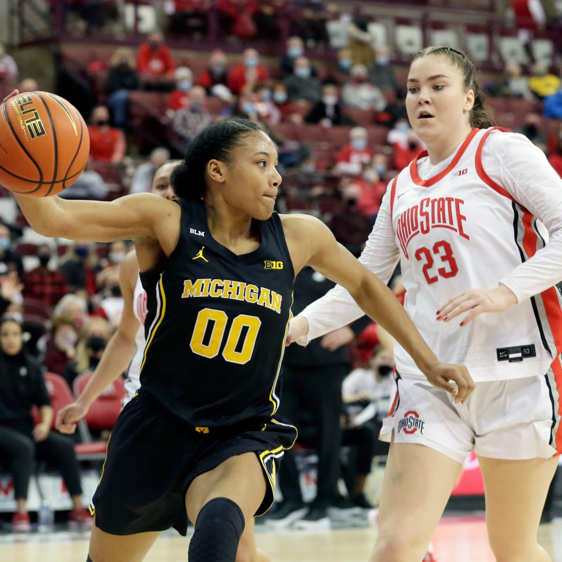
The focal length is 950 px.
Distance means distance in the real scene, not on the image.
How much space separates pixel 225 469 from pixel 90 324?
227 inches

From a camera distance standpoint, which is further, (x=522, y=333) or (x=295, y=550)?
(x=295, y=550)

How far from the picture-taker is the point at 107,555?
3188 millimetres

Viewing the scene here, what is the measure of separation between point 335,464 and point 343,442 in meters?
0.65

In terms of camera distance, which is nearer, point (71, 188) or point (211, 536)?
point (211, 536)

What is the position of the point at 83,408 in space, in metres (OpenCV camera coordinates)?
(-0.83, 0.53, 3.99)

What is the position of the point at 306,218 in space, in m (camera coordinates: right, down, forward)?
(0.09, -0.22, 3.39)

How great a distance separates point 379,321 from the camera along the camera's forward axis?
343cm

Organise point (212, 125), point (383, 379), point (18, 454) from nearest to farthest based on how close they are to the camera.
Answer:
point (212, 125) < point (18, 454) < point (383, 379)

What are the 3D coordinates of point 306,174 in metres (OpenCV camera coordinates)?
(0.38, -1.57, 13.99)

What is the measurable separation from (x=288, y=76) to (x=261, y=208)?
46.5 ft

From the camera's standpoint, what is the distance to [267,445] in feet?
10.3

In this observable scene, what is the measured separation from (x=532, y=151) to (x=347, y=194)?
10.5 m

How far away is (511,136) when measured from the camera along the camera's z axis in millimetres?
3451

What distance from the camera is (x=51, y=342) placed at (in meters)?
9.16

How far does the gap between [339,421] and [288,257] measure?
4.45 meters

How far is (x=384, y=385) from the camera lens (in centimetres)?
866

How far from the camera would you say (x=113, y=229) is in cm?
300

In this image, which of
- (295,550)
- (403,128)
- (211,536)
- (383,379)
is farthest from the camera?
(403,128)

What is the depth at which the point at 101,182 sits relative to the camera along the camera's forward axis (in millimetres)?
12539

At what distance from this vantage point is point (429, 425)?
3.36 meters

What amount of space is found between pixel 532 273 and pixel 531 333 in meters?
0.28

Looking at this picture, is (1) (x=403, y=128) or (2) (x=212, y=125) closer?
(2) (x=212, y=125)
